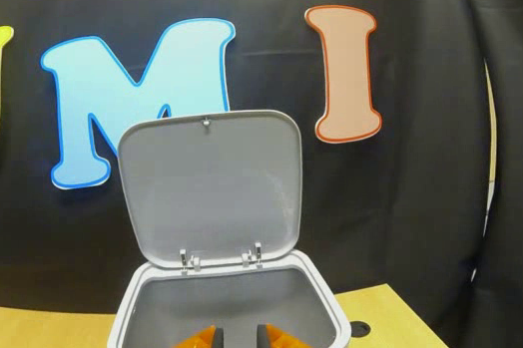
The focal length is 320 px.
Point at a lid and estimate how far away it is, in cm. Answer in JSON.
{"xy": [210, 166], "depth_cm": 32.2}
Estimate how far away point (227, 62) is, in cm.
48.7
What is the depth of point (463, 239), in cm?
58.9
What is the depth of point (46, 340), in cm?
52.6
